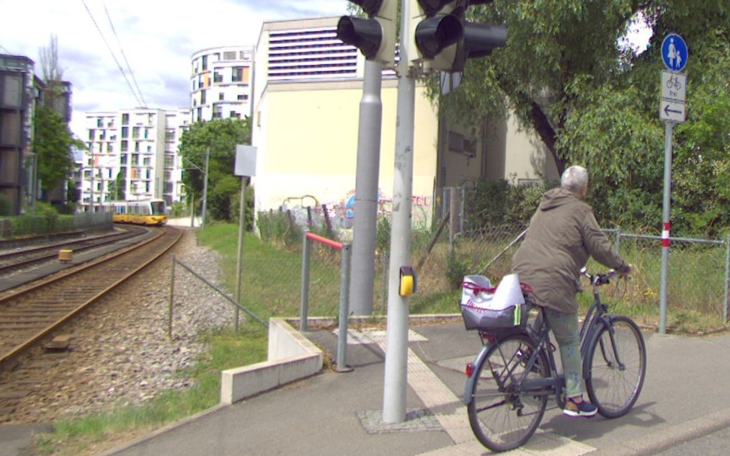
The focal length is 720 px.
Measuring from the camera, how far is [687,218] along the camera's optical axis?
708 inches

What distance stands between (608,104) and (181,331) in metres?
13.6

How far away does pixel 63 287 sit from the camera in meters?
16.9

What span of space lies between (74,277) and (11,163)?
41.9 meters

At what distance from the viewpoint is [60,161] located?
7139 centimetres

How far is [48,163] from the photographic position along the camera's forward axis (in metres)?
70.8

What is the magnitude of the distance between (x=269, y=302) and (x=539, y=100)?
18.4m

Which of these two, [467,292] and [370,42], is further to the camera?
[370,42]

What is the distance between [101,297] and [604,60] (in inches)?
575

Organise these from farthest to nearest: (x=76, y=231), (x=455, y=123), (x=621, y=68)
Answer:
1. (x=76, y=231)
2. (x=455, y=123)
3. (x=621, y=68)

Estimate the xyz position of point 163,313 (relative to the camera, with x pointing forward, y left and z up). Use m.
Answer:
(11.86, 3.17, -1.31)

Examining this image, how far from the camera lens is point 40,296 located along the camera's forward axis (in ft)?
48.9

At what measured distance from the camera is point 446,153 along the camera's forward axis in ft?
99.2

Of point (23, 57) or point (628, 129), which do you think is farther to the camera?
point (23, 57)

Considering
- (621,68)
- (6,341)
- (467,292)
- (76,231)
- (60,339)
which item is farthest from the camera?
(76,231)

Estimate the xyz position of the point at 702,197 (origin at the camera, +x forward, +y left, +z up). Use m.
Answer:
(17.69, -8.71, 0.75)

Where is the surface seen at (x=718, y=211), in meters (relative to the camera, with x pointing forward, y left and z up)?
(16.72, -8.63, 0.38)

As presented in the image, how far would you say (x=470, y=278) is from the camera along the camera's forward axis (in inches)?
168

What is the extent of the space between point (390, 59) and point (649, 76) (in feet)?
55.0

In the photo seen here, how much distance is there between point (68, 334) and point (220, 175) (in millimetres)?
59168

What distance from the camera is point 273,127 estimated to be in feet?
110

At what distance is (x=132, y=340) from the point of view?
32.2 feet

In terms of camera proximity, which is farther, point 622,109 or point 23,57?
point 23,57
